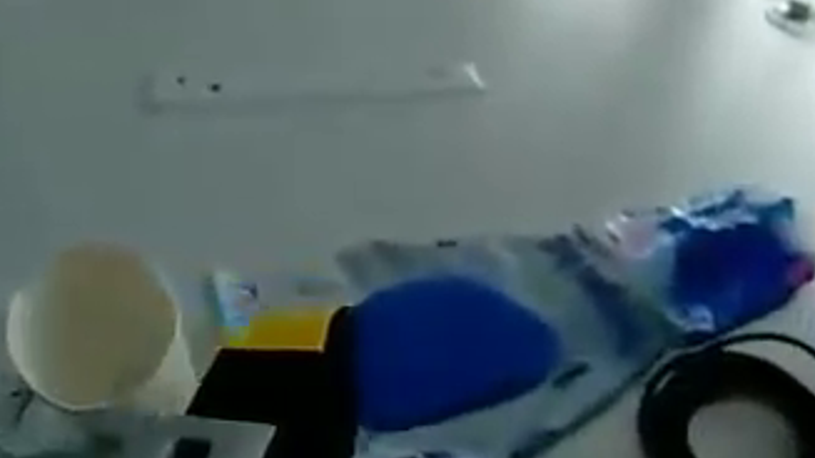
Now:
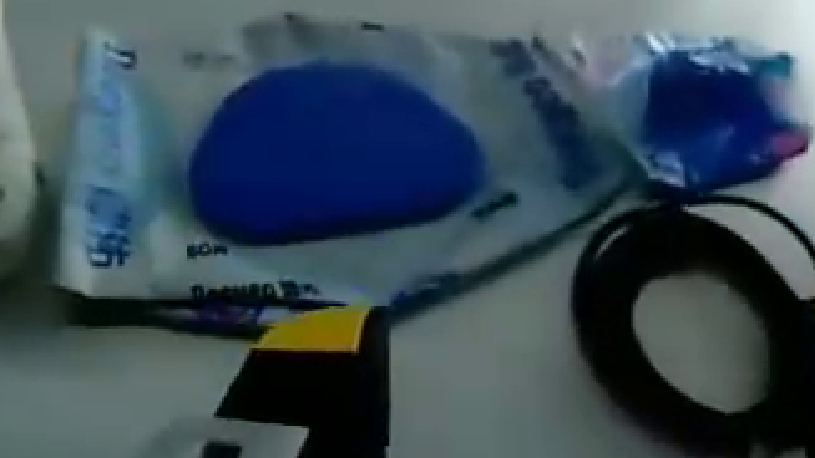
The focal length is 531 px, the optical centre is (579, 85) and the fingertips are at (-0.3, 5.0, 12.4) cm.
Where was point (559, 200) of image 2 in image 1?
[620, 362]
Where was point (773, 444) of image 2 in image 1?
out of view
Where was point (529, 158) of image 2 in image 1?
[591, 332]
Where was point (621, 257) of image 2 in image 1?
[675, 391]
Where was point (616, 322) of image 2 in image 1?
[675, 441]
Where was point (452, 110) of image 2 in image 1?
[522, 302]
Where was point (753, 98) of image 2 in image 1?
[766, 239]
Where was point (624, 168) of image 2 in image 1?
[665, 328]
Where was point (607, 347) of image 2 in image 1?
out of view
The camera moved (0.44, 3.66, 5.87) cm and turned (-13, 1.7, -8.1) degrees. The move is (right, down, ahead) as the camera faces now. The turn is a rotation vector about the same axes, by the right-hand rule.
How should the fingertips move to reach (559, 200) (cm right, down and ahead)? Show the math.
In image 1: (620, 362)
Lens distortion: too large to triangulate
Estimated depth ≈ 20.1 cm
Right of the camera = (x − centre x) × depth ÷ focal length = (559 − 579) × 20.1 ÷ 531 = -0.8 cm
Down from the camera = (y − centre y) × depth ÷ focal length = (200 − 85) × 20.1 ÷ 531 = 4.4 cm
Offset = (right, down, depth) − fingertips = (-0.8, 4.4, 20.1) − (-0.3, 5.0, 12.4) = (-0.5, -0.6, 7.7) cm
Would the fingertips close on that exact spot? no
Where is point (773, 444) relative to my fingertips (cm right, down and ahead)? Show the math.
In image 1: out of view, so can't triangulate
Estimated depth ≈ 14.6 cm
Right of the camera ≈ 6.8 cm
Down from the camera ≈ 12.6 cm
Offset = (right, down, depth) − fingertips = (6.8, 12.6, 14.6) − (-0.3, 5.0, 12.4) = (7.1, 7.6, 2.2) cm
Would the fingertips close on that exact spot? no
